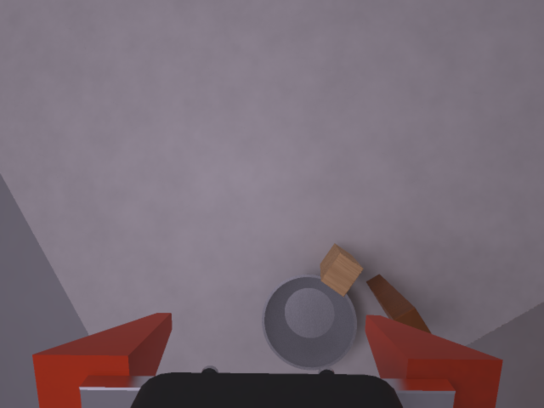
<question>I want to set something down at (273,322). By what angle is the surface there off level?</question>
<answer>60 deg</answer>
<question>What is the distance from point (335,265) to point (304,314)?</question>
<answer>0.183 m</answer>
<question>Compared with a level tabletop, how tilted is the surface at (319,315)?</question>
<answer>0 deg</answer>
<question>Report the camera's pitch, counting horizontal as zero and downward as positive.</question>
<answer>82 deg</answer>
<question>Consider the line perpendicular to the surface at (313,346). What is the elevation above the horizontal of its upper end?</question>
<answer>37 deg</answer>
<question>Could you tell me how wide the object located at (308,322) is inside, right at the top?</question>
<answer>0.134 m</answer>
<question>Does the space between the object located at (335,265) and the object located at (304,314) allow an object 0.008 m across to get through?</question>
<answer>No</answer>
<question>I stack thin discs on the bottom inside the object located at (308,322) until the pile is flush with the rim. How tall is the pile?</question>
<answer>0.049 m</answer>
